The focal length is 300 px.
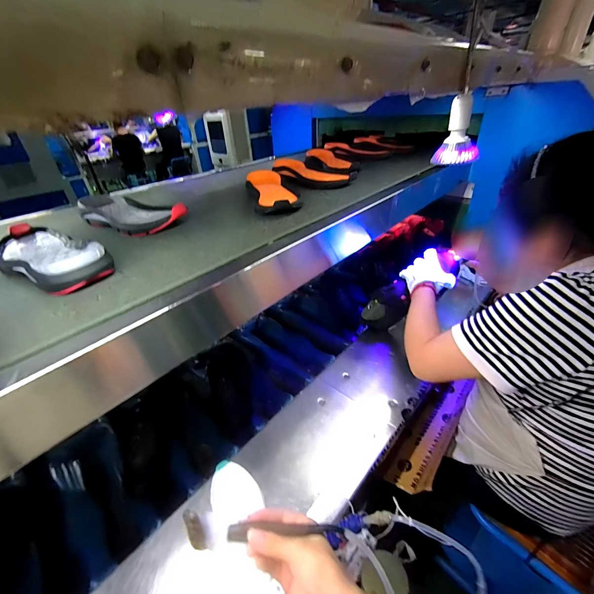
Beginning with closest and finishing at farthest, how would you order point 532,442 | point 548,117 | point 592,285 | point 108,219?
1. point 592,285
2. point 532,442
3. point 108,219
4. point 548,117

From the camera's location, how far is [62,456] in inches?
27.06

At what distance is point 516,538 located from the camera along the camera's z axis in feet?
2.177

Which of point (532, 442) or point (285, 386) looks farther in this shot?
point (285, 386)

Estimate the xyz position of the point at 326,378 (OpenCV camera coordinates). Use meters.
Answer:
(0.081, 0.223, 0.808)

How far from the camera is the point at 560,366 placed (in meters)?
0.444

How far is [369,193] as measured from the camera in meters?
0.812

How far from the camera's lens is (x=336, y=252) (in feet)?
2.907

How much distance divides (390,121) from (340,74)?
1043 millimetres

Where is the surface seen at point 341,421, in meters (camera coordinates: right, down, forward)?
(0.106, 0.298, 0.709)

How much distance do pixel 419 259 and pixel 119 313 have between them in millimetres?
719

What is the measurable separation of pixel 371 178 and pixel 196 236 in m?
0.554

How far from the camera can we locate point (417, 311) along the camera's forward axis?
0.677 metres

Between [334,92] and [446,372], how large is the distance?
1.658 feet

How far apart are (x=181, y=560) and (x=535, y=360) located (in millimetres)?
658

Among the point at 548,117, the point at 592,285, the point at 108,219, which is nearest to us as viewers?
the point at 592,285

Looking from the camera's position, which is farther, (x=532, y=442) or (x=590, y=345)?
(x=532, y=442)

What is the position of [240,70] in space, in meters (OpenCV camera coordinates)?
(-0.047, -0.190, 0.248)

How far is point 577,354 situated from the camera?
42.8cm

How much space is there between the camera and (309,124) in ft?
4.626

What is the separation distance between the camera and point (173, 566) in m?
0.487

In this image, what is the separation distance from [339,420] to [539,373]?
0.412m
